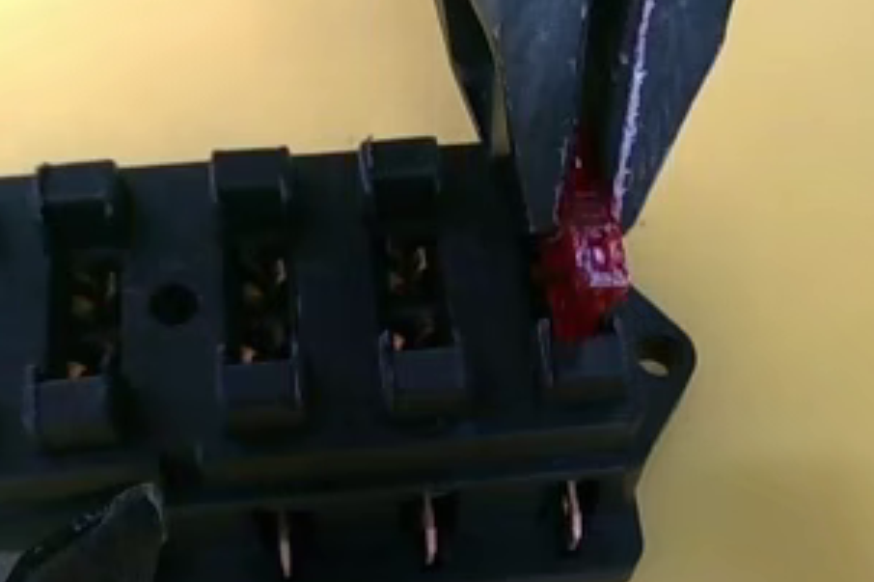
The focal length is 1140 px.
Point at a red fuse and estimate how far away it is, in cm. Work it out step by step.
Pixel: (577, 267)
Edges: (571, 170), (594, 330)
Size in the image = sqrt((594 - 571)^2 + (330 - 170)^2) = 162 px
Actual size ≈ 1.5 cm
Distance from the camera = focal length * actual size / size in the image = 1140 * 1.5 / 162 = 10.6 cm
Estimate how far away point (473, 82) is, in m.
0.119
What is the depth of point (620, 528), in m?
0.121
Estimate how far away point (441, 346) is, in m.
0.111
